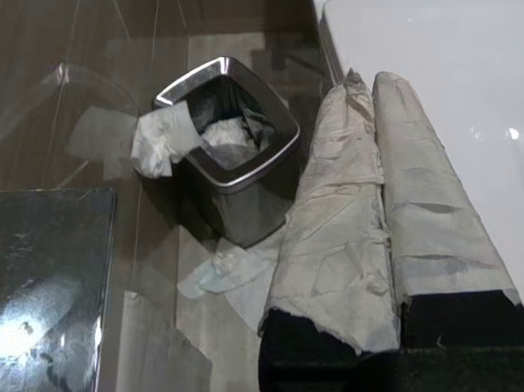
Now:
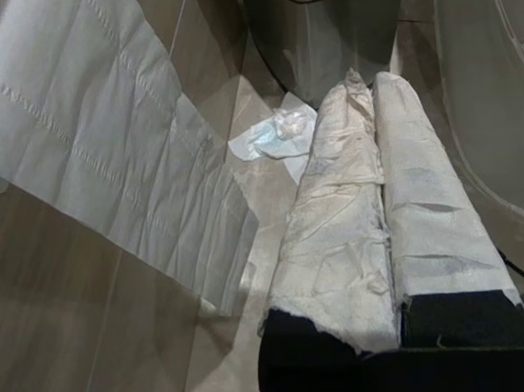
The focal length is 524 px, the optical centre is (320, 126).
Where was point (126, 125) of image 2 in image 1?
[150, 369]
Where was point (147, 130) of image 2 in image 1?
[156, 362]
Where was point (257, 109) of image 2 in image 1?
[198, 253]
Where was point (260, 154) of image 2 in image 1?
[205, 291]
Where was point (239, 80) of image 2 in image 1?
[179, 229]
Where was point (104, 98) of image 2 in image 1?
[142, 364]
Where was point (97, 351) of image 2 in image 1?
out of view
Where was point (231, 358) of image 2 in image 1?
out of view
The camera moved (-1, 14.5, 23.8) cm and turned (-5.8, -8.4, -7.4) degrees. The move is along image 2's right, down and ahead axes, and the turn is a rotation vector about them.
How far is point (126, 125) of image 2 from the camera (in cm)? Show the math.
In image 1: (150, 369)
Lens distortion: small
With the camera's turn undone = (150, 369) rotated by (5.8, 8.4, 7.4) degrees = (212, 282)
Disparity in y = 282 - 125 = 157 px
Pixels from centre = 282 - 126 = 156 px
Depth = (focal length · move down - pixels from centre · move ahead) / disparity = (524 · 14.5 - 156 · 23.8) / 157 = (7598 - 3712.8) / 157 = 3885.2 / 157 = 24.7 cm
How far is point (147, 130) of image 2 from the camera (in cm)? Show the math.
In image 1: (156, 362)
Lens distortion: small
With the camera's turn undone = (156, 362) rotated by (5.8, 8.4, 7.4) degrees = (218, 277)
Disparity in y = 277 - 130 = 147 px
Pixels from centre = 277 - 126 = 151 px
Depth = (focal length · move down - pixels from centre · move ahead) / disparity = (524 · 14.5 - 151 · 23.8) / 147 = (7598 - 3593.8) / 147 = 4004.2 / 147 = 27.2 cm
